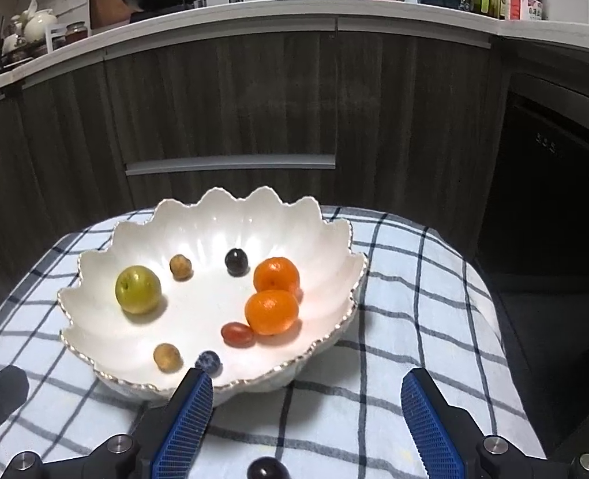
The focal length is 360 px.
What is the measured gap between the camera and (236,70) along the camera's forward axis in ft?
2.52

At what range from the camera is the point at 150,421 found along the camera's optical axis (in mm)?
82

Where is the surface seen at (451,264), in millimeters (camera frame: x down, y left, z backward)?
(26, -184, -388)

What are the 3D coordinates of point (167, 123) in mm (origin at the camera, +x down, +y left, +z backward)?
(-306, 330, -853)

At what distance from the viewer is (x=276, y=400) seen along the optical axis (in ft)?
0.85

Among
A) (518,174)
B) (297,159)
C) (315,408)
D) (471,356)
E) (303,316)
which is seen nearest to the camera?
(315,408)

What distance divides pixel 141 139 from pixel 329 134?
1.640ft

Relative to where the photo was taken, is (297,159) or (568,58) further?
(297,159)

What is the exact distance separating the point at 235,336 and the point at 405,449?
168 mm

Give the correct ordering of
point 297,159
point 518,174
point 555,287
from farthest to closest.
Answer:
point 297,159 > point 518,174 > point 555,287

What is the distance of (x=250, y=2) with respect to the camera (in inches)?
25.73

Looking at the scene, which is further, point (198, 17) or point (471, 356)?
point (198, 17)

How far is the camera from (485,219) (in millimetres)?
839

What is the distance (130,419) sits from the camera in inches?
9.54

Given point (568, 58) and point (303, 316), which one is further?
point (568, 58)

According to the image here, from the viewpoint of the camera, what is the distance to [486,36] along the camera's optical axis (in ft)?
2.10

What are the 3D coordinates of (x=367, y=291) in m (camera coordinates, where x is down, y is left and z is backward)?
(0.054, -0.075, -0.361)

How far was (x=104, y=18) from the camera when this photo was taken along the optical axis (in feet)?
3.72

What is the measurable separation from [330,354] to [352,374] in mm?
29

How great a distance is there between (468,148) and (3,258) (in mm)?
1357

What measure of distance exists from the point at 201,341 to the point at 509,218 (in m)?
0.72

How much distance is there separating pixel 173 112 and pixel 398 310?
2.501 ft

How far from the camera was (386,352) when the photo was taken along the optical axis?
0.29 meters
